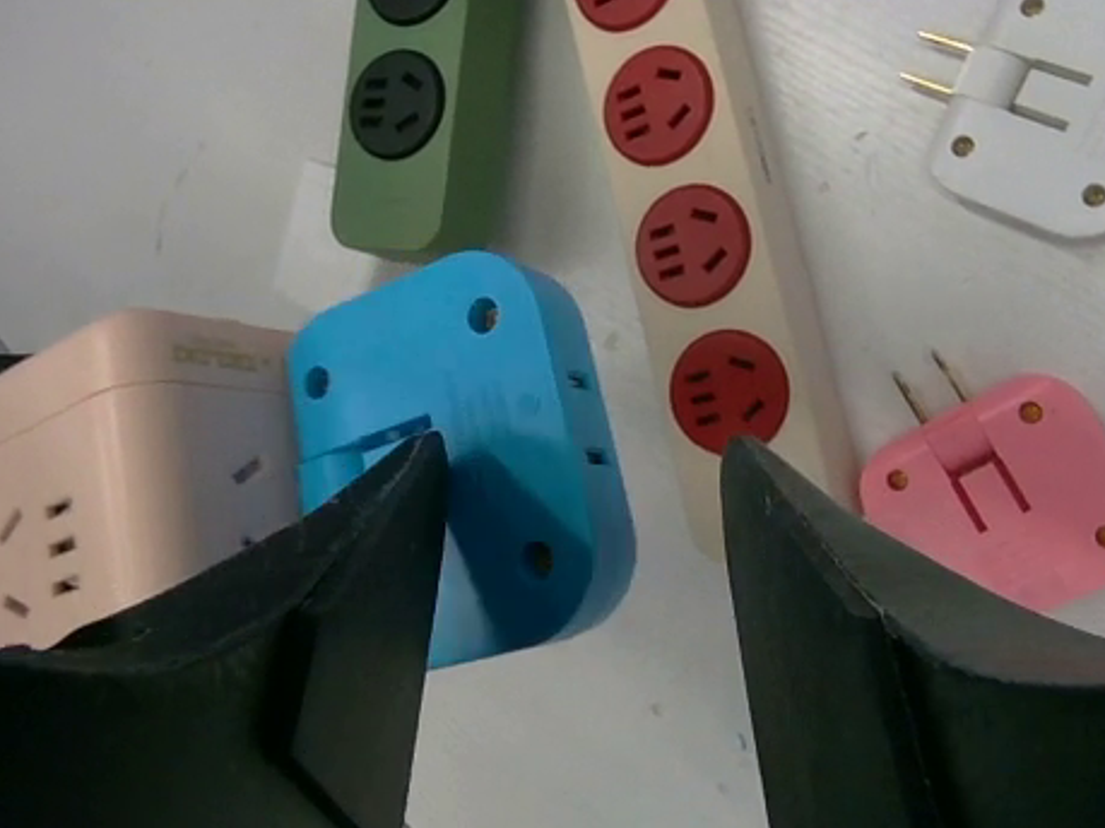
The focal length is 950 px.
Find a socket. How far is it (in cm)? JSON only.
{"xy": [660, 90], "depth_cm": 28.4}
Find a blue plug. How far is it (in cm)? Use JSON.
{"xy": [468, 352], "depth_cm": 15.3}
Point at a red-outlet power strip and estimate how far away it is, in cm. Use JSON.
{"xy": [725, 292], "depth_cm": 27.4}
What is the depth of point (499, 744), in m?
0.348
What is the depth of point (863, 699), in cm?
7.1
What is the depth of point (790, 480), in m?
0.122
